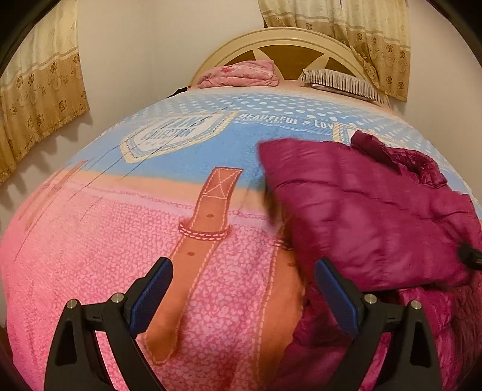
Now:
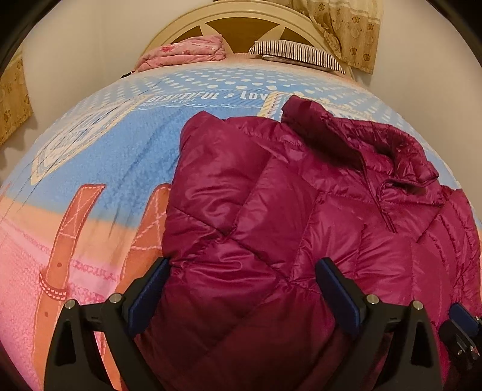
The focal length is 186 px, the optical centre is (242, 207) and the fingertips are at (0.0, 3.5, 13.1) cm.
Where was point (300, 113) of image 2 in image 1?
[364, 143]
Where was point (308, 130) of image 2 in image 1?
[369, 154]
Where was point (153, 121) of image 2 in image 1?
[259, 133]
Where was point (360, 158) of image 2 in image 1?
[400, 174]
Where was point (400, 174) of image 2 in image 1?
[423, 182]
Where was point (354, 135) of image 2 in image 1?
[394, 158]
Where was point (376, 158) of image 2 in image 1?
[408, 174]
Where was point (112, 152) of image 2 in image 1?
[233, 149]
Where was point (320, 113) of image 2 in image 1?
[378, 144]
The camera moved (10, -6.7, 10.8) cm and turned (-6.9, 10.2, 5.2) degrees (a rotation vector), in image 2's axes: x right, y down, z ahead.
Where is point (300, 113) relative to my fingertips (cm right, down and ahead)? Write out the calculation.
Same point in image 1: (364, 143)
Lens distortion: too large to triangulate
Depth ≈ 17.9 cm
Right of the camera ≈ 6.4 cm
Down from the camera ≈ -10.3 cm
From the fingertips = (right, down, depth) − fingertips = (6.4, -10.3, 17.9) − (0.0, 3.5, 13.1) = (6.4, -13.8, 4.8) cm
Would closing now pinch that exact spot? no
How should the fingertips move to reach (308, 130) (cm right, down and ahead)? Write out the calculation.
Same point in image 1: (369, 154)
Lens distortion: too large to triangulate
Depth ≈ 17.9 cm
Right of the camera ≈ 7.1 cm
Down from the camera ≈ -8.2 cm
From the fingertips = (right, down, depth) − fingertips = (7.1, -8.2, 17.9) − (0.0, 3.5, 13.1) = (7.1, -11.7, 4.8) cm
Would closing now pinch that exact spot? no
